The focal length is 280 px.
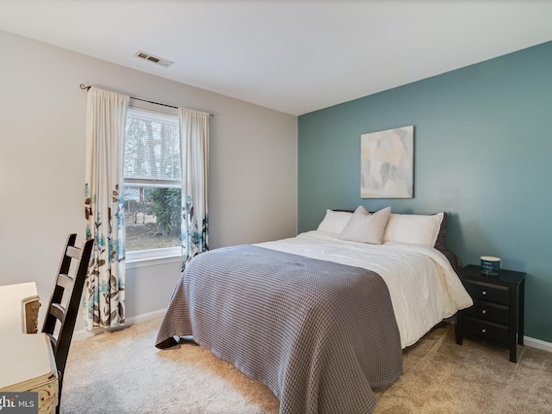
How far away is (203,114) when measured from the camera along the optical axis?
3.24m

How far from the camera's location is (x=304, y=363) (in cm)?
140

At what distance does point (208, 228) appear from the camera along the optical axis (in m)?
3.32

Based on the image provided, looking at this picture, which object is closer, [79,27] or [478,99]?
[79,27]

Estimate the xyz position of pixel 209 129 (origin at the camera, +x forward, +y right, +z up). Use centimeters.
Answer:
(339, -79, 91)

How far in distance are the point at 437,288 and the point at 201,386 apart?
1886 mm

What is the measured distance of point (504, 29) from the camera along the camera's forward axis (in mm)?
2110

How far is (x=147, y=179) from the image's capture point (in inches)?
118

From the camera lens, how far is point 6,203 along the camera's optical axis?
2242 millimetres

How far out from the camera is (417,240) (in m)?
2.65

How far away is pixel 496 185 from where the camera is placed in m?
2.55

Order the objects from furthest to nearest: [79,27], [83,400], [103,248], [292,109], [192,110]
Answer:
[292,109], [192,110], [103,248], [79,27], [83,400]

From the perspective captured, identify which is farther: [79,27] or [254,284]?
[79,27]

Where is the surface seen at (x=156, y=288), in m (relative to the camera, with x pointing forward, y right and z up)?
(3.05, -1.26, -0.86)

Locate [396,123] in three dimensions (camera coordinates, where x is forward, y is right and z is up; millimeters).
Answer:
(3235, 1389, 953)

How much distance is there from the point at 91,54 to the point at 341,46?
220 centimetres

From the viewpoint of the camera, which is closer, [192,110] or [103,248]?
[103,248]

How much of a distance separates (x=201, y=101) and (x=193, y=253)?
1.75 metres

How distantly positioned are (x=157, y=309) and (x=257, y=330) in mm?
1803

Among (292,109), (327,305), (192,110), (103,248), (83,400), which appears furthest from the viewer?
(292,109)

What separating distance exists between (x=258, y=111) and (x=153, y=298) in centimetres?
266

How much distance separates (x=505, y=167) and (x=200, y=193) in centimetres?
299

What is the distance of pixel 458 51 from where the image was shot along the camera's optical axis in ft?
7.99
